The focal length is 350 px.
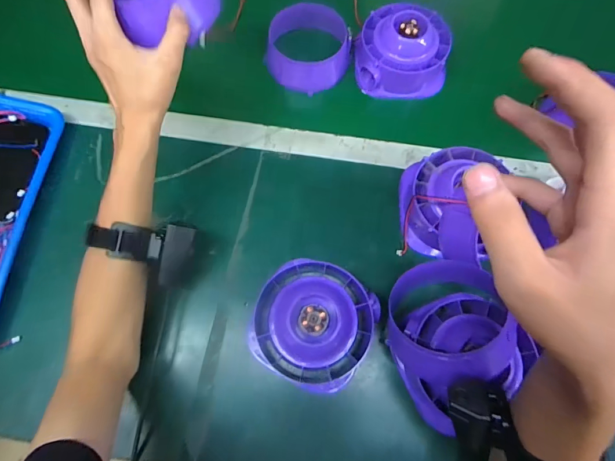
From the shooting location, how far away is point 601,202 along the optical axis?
146 mm

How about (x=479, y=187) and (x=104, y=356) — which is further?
(x=104, y=356)

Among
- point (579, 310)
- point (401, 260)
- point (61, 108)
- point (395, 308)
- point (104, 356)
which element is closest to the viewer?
point (579, 310)

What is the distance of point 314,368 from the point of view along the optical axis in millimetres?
364

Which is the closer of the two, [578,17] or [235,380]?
[235,380]

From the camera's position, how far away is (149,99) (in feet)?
1.117

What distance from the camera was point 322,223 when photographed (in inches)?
18.55

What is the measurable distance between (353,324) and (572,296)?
0.240m

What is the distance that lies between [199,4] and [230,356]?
0.385 meters

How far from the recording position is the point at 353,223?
0.471 meters

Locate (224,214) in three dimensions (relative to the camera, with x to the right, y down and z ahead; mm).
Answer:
(-110, -21, 463)

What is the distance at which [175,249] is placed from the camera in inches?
15.18

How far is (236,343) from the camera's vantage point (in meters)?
0.416

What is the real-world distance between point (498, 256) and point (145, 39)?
1.168 feet

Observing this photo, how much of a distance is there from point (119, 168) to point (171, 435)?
0.957 feet

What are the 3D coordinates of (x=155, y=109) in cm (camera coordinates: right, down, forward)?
(-15.1, -12.1, 34.8)

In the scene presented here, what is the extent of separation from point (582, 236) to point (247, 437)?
371mm

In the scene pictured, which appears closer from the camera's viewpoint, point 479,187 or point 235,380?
point 479,187

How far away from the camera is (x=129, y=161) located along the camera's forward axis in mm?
349

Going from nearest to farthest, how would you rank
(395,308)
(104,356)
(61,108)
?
(104,356)
(395,308)
(61,108)

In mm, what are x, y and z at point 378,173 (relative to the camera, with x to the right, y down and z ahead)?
(98, -79, 481)

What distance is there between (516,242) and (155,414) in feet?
1.326

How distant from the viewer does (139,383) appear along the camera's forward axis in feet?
1.285
